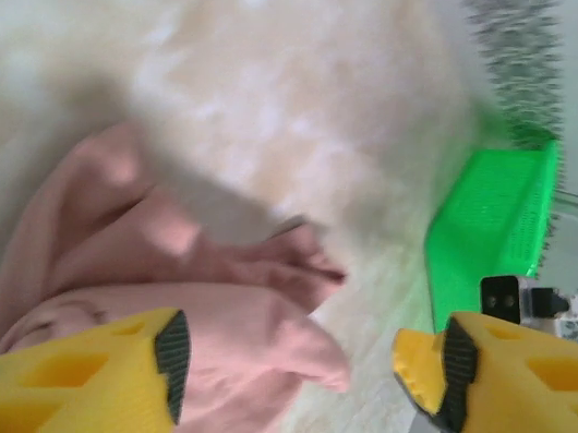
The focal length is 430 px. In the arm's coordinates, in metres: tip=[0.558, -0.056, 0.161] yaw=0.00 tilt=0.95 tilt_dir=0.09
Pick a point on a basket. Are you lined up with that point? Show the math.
Basket: pixel (488, 230)
Going straight down, the gripper lands at: (52, 193)
Error right in the image: about 0.410 m
Error up in the image: about -0.178 m
Image right, in the arm's axes = (cos(yaw), sin(yaw)) = (cos(0.00), sin(0.00)) = (1.000, 0.000)
Image up, in the arm's axes = (-sin(yaw), cos(yaw)) = (0.000, 1.000)
Move = error right * image right + error up * image up = 0.410 * (1.000, 0.000) + (-0.178) * (0.000, 1.000) = (0.410, -0.178) m
Goal = tip + move = (0.558, -0.056) + (0.410, -0.178) = (0.968, -0.234) m
Distance to move = sqrt(0.410^2 + (-0.178)^2) = 0.447 m
Lined up (within 0.02 m)? 0.447 >= 0.02, so no
